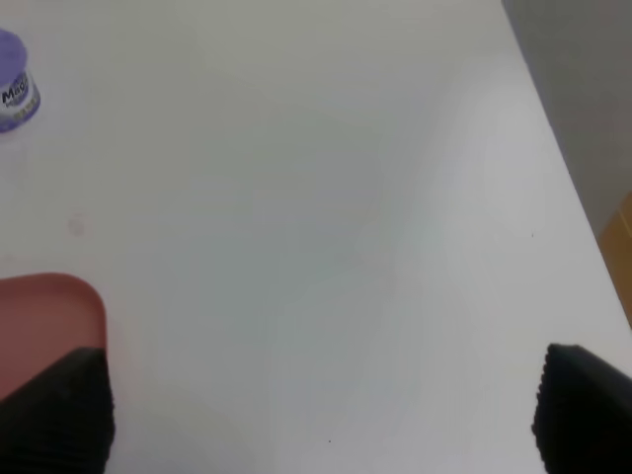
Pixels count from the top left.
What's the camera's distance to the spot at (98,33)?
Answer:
The spot at (98,33) sits about 58.6 cm away.
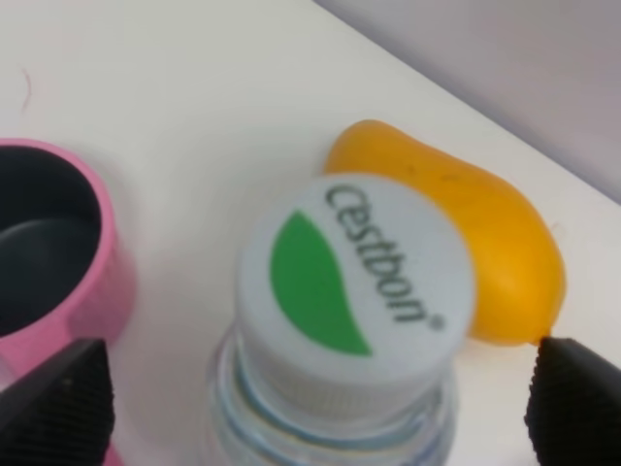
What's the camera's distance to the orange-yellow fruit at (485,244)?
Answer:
The orange-yellow fruit at (485,244) sits about 23.2 cm away.
